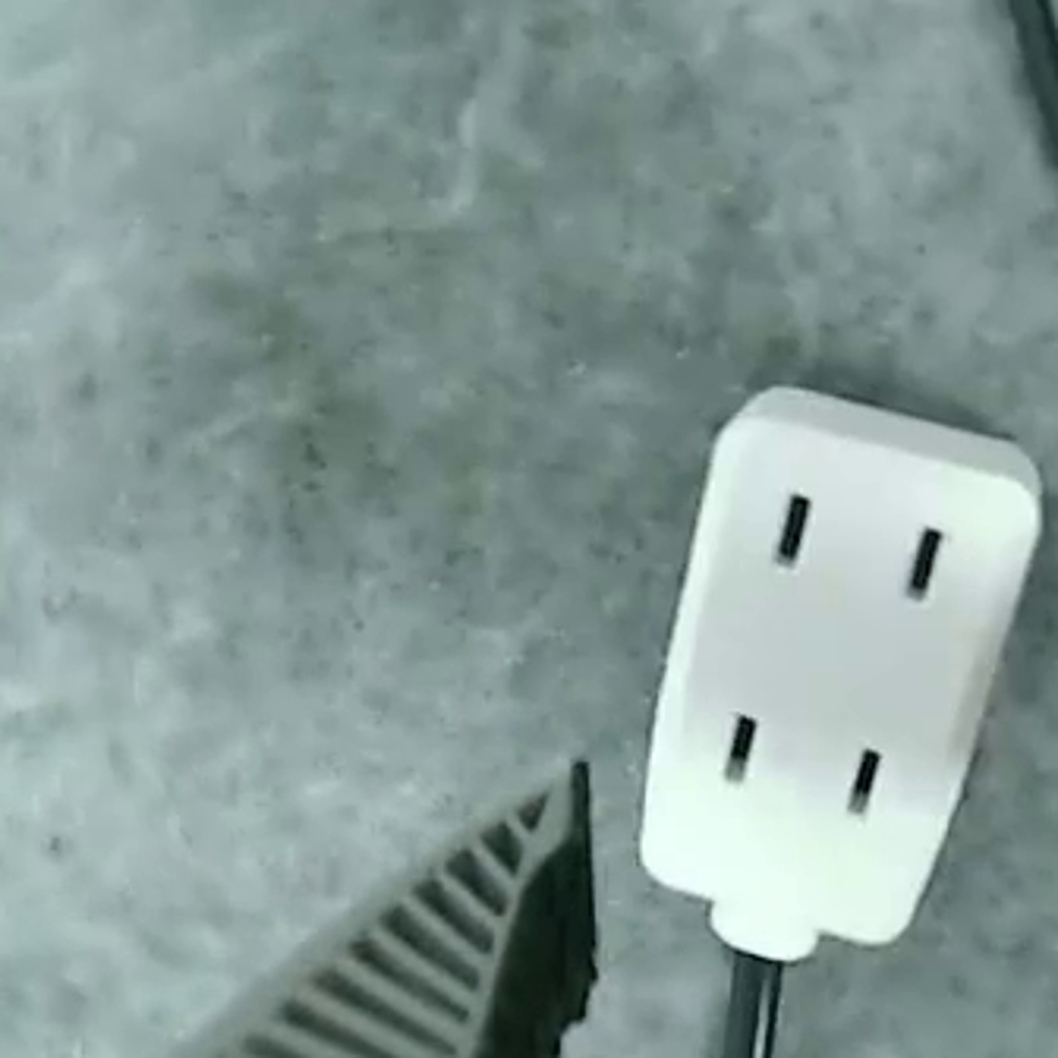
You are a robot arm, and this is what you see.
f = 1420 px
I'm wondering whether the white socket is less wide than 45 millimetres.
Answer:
Yes
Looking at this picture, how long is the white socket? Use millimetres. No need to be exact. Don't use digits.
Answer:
Fifty-six millimetres
